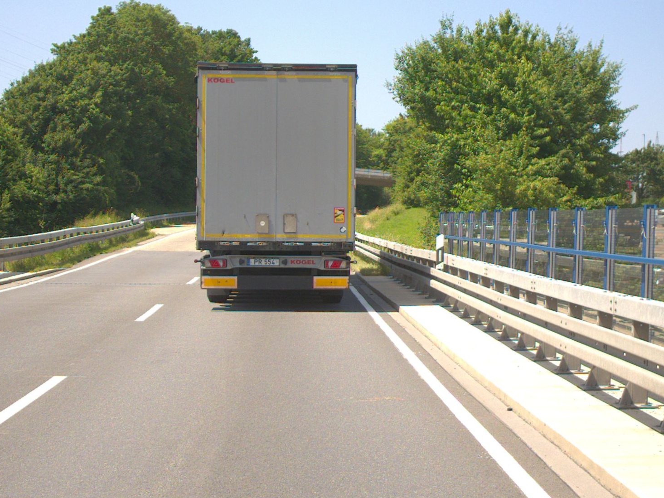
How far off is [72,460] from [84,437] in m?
0.94

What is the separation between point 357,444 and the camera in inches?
412

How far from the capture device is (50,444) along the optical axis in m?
10.3

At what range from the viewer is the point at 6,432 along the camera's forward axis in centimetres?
1096

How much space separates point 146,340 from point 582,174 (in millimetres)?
37335

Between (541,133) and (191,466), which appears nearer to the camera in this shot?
(191,466)

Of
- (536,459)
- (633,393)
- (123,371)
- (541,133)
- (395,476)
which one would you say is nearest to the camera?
(395,476)

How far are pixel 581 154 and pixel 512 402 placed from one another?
41835 millimetres

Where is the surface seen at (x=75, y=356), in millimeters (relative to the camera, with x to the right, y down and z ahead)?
(-2787, 1158, 16821)

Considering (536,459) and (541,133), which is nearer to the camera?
(536,459)

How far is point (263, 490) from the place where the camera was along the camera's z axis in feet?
28.4

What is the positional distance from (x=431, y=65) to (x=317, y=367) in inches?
1684

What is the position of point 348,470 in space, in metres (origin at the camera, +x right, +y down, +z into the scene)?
(0.10, 1.31, 9.30)

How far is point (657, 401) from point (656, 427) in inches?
38.4

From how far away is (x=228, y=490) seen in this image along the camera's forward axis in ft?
28.1

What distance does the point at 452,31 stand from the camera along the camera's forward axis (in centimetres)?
5726

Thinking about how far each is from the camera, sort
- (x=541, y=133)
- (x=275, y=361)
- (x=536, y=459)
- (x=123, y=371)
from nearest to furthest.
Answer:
(x=536, y=459) → (x=123, y=371) → (x=275, y=361) → (x=541, y=133)

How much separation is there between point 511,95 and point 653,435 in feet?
148

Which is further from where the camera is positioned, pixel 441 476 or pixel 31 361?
pixel 31 361

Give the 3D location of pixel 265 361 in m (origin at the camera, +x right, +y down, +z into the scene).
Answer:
(-0.70, 1.18, 16.42)

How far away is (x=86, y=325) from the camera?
839 inches

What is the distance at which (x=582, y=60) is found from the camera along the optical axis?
5758 centimetres

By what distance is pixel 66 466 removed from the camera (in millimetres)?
9378
